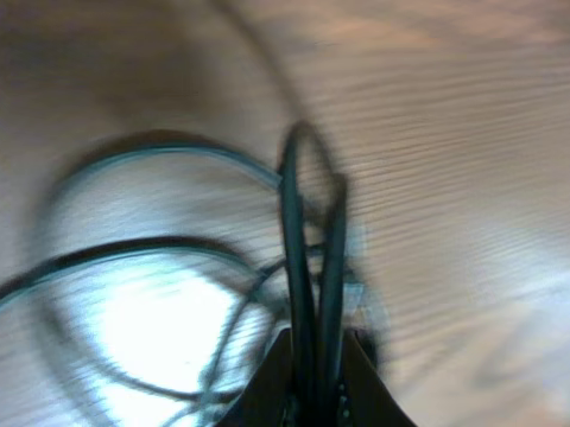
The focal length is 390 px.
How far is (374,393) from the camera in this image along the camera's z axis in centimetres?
6.2

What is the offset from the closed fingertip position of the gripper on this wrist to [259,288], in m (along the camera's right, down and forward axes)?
(-0.019, 0.001, 0.084)

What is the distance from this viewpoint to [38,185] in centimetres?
13.8

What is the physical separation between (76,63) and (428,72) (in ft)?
0.498

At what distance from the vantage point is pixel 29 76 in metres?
0.130

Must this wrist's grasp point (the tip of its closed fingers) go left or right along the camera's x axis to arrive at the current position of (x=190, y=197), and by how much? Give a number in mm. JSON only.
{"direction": "left", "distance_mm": 44}

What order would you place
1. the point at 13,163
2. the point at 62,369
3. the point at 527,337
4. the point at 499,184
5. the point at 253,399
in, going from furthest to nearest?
the point at 527,337, the point at 499,184, the point at 62,369, the point at 13,163, the point at 253,399

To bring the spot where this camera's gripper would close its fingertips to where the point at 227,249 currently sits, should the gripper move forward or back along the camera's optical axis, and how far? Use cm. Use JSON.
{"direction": "forward", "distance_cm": 7.4}

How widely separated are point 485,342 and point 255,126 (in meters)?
0.218

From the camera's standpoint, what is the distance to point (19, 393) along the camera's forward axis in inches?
5.93

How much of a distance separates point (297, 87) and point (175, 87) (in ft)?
0.163

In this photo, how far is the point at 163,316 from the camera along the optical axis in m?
0.165

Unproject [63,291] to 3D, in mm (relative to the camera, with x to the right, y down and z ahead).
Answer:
(-81, 29, 148)

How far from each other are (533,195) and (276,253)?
18.2cm

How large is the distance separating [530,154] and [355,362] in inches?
8.74

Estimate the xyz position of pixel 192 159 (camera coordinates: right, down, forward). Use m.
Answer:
(-0.036, -0.021, 0.155)

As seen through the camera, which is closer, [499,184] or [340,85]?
[340,85]

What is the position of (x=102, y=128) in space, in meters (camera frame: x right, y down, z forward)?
(-0.064, -0.030, 0.141)

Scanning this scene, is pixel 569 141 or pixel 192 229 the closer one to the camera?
pixel 192 229

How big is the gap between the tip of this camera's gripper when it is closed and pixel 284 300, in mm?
90

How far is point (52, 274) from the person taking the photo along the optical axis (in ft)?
0.477

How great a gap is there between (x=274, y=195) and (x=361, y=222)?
49 mm

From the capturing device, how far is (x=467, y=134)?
206 mm

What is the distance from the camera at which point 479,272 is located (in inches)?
9.30

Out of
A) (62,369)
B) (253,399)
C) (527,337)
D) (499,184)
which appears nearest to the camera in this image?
(253,399)

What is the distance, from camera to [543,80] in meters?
0.220
